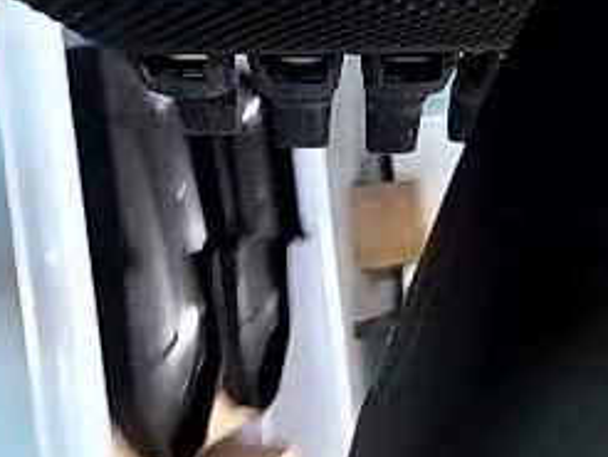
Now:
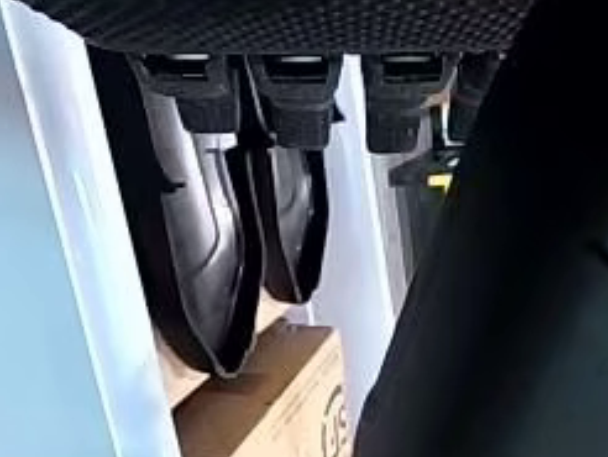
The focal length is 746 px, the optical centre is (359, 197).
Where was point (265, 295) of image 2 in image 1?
[222, 397]
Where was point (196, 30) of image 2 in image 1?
on the gripper
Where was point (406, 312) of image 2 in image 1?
on the gripper
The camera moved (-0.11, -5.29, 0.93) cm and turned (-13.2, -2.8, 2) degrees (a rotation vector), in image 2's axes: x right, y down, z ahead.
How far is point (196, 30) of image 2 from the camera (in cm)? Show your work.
Match in image 1: it moves with the camera, so can't triangulate
Estimated depth ≈ 9.1 cm
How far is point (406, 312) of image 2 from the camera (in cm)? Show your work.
Match in image 1: it moves with the camera, so can't triangulate
Estimated depth ≈ 7.2 cm
